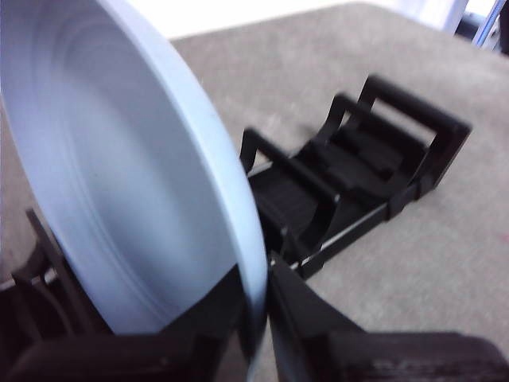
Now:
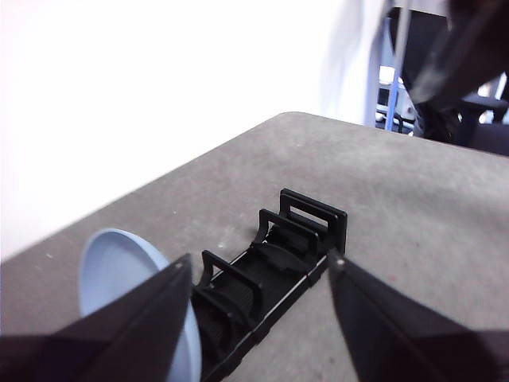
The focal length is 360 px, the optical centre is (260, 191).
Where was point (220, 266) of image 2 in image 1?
[271, 155]
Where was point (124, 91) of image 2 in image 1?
out of view
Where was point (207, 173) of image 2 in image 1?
[252, 45]
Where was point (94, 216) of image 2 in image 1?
hidden
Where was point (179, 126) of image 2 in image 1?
out of view
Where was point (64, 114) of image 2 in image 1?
out of view
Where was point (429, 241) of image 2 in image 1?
out of view
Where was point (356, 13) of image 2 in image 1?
out of view
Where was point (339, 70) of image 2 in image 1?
out of view
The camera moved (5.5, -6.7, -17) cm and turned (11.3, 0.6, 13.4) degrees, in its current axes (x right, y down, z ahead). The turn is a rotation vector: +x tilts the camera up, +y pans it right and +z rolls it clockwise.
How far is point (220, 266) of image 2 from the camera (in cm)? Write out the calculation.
Match in image 1: (271, 155)
Lens distortion: small
With the camera's turn undone = (271, 155) rotated by (-11.3, -0.6, -13.4) degrees = (267, 224)
Parallax in x = 267 - 220 = 47 px
Pixels from centre = 267 - 260 = 7 px
Depth = (focal length × move right - pixels from centre × move ahead) / parallax = (360 × 5.5 - 7 × (-17)) / 47 = (1980 - (-119)) / 47 = 2099 / 47 = 44.7 cm
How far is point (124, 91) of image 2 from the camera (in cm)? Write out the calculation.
Match in image 1: out of view, so can't triangulate
Estimated depth ≈ 65.7 cm
